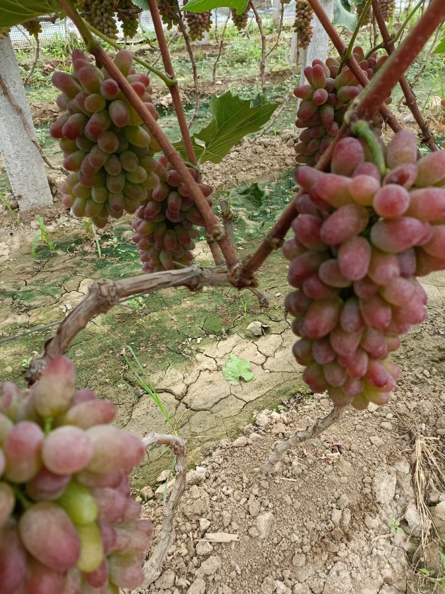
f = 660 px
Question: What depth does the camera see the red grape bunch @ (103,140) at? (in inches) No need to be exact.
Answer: 28 inches

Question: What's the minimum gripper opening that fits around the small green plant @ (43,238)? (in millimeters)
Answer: 60 millimeters

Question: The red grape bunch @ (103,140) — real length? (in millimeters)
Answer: 191 millimeters

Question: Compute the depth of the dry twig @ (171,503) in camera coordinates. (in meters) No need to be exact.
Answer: 0.95 meters

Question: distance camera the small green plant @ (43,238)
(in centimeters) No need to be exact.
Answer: 188 centimeters

